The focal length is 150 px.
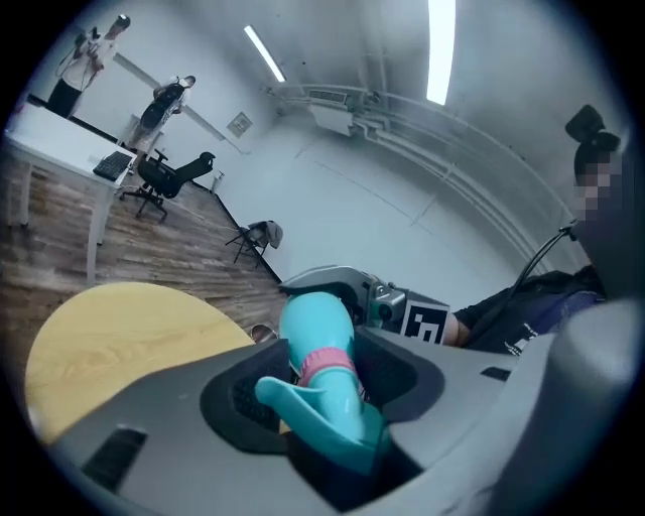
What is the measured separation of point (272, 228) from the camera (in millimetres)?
2360

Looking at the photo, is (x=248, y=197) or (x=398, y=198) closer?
(x=398, y=198)

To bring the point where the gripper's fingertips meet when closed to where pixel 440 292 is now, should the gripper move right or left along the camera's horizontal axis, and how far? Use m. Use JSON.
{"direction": "right", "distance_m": 1.839}

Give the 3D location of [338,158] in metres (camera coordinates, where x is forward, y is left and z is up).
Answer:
(2.903, -0.318, 2.073)

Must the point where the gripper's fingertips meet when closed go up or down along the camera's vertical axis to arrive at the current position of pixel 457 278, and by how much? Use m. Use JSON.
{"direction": "down", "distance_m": 0.304}

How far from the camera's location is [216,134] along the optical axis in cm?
304.0

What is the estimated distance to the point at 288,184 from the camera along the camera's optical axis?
10.517 ft

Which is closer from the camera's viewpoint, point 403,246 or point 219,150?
point 403,246

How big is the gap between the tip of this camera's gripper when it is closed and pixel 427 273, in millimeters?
2604

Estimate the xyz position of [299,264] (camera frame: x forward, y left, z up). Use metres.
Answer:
(2.838, 0.439, -0.158)

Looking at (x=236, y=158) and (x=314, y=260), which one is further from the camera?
(x=236, y=158)

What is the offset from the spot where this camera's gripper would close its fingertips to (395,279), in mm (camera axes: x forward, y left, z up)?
(2160, -1142, -320)

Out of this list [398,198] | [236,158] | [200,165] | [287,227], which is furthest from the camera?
[236,158]

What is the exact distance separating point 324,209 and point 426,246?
6.326ft

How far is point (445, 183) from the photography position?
2140mm

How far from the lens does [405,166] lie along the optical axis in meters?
2.417

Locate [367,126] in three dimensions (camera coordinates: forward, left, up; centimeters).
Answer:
(210.9, -76.4, 224.8)

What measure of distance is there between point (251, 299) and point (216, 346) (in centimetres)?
172.9

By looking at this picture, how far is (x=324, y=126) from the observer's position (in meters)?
2.877

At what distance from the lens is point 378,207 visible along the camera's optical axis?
2.510m

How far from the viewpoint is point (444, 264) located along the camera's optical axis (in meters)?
2.043

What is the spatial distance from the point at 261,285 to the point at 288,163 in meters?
2.897

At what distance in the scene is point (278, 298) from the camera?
2.497m

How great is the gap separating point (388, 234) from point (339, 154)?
6.668 ft

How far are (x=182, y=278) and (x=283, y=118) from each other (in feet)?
17.159

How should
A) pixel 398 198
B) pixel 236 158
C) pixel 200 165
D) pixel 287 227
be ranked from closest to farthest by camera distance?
pixel 200 165
pixel 398 198
pixel 287 227
pixel 236 158

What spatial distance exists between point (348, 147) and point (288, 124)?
91.21 inches
